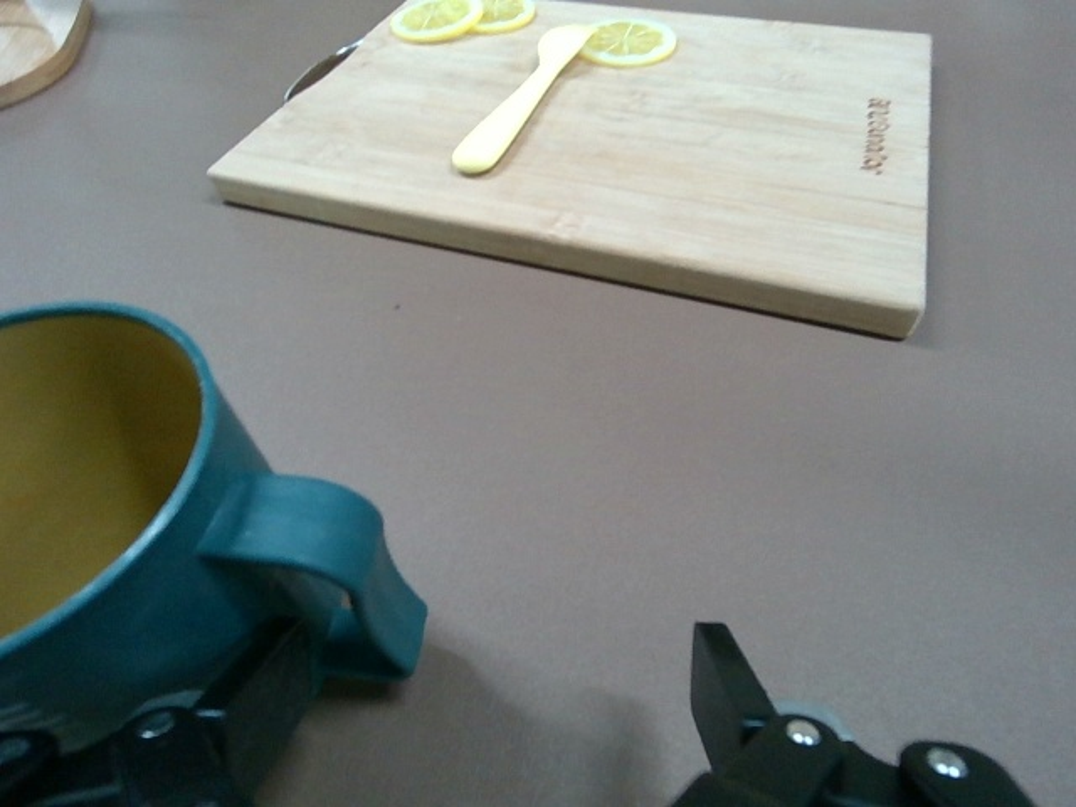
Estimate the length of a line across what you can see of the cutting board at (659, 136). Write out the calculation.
Real size ≈ 32.2 cm
Edge pixels: (333, 73), (927, 189)
Size in the image = √((927 − 333)² + (189 − 73)²) = 605 px
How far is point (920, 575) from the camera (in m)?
0.193
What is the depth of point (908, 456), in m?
0.219
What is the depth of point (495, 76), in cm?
36.6
